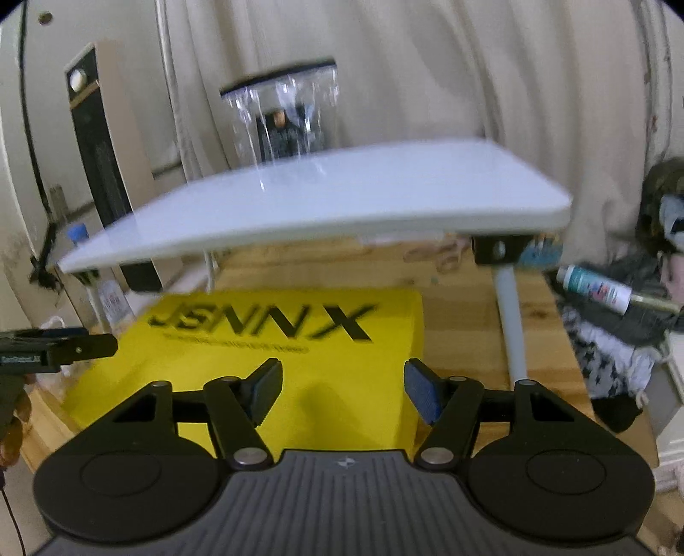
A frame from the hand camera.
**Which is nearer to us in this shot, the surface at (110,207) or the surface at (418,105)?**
The surface at (110,207)

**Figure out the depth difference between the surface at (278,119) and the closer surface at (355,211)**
0.503 metres

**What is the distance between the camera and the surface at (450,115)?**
0.604 metres

